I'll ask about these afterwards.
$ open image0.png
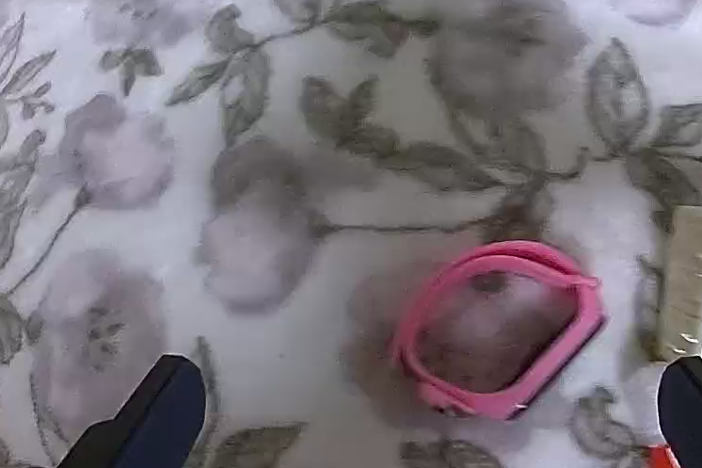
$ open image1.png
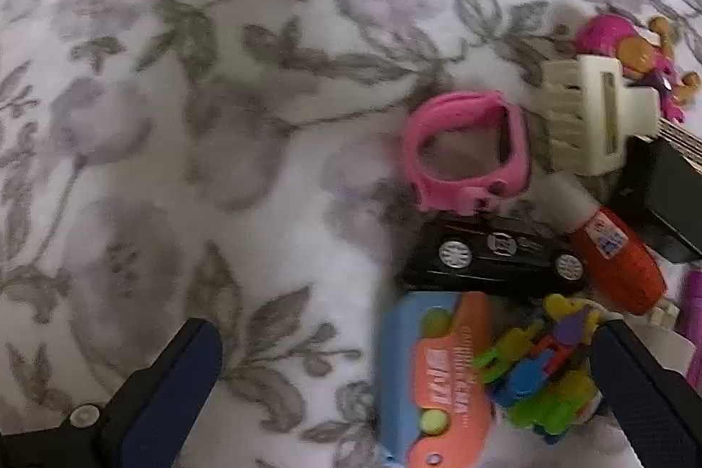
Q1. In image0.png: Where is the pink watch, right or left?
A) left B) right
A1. B) right

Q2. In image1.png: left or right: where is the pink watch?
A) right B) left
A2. A) right

